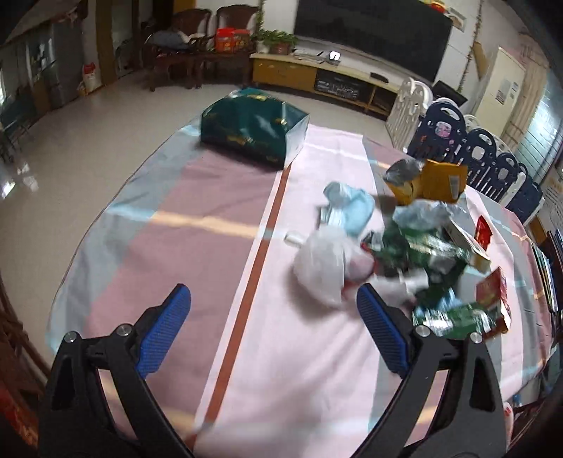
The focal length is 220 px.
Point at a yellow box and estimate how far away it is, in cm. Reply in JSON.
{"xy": [442, 180], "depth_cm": 21.5}
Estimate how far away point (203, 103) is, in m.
1.657
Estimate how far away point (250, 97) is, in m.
0.286
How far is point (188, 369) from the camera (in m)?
0.144
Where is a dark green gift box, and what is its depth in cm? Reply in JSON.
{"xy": [253, 127], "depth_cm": 28.4}
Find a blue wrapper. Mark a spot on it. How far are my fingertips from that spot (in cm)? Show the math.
Where the fingertips would meet: pixel (272, 283), depth ≈ 13.1 cm
Blue wrapper: pixel (352, 208), depth ≈ 23.4 cm
Forward = object depth − fingertip depth = 23.4 − 13.1 = 10.3 cm
Right of the fingertips ≈ 9.1 cm
Down from the fingertips ≈ -5.5 cm
Distance = √(forward² + right² + down²) = √(10.3² + 9.1² + (-5.5)²) = 14.8 cm
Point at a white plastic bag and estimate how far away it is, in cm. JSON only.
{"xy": [322, 266], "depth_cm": 17.3}
